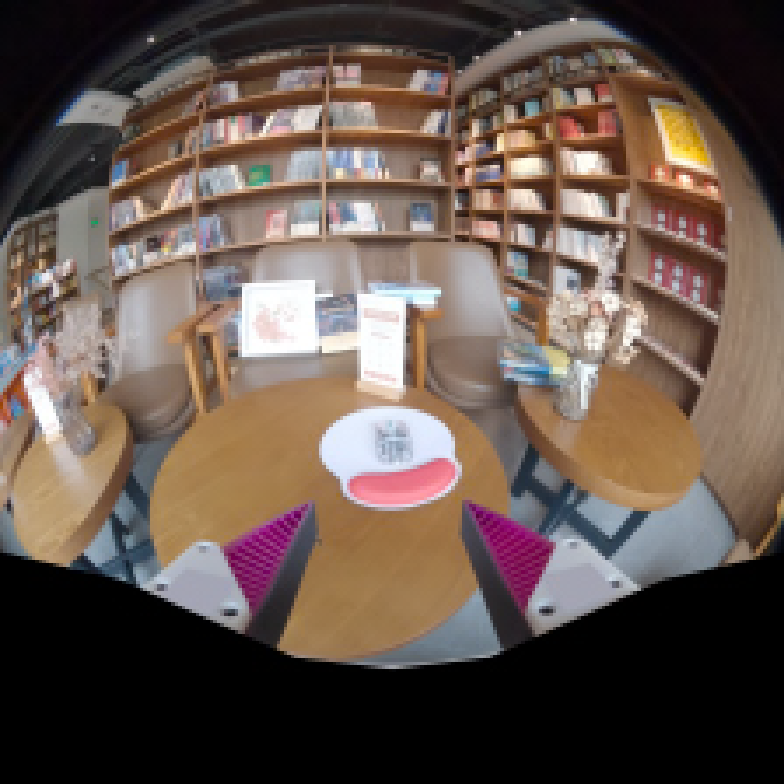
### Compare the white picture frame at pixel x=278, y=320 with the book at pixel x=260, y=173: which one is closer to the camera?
The closer one is the white picture frame.

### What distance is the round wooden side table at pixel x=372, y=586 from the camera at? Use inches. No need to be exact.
The round wooden side table at pixel x=372, y=586 sits about 12 inches away.

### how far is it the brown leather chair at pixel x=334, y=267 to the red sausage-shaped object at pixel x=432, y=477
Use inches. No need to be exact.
Roughly 39 inches.

